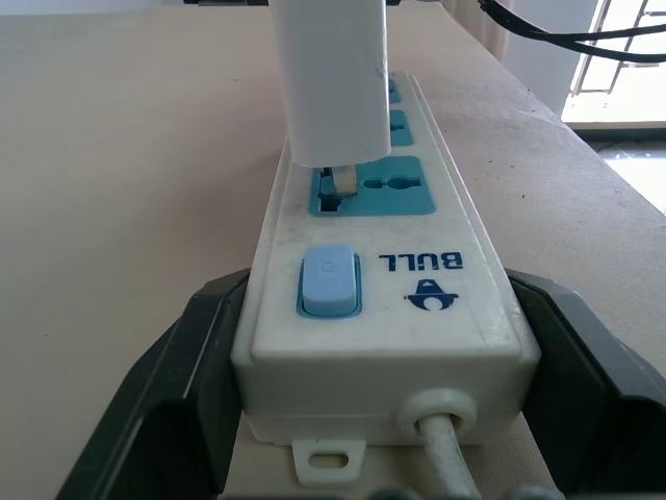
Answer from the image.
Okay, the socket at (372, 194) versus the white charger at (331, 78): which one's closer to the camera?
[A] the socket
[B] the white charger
B
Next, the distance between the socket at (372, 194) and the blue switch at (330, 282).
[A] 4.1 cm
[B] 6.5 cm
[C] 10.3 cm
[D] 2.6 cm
A
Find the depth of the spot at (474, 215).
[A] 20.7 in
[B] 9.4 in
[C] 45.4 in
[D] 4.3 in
D
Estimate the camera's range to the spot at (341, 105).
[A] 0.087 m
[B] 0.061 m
A
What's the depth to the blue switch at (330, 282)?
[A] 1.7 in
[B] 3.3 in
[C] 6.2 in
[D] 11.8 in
B
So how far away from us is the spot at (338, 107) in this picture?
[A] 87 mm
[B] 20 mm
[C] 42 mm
A
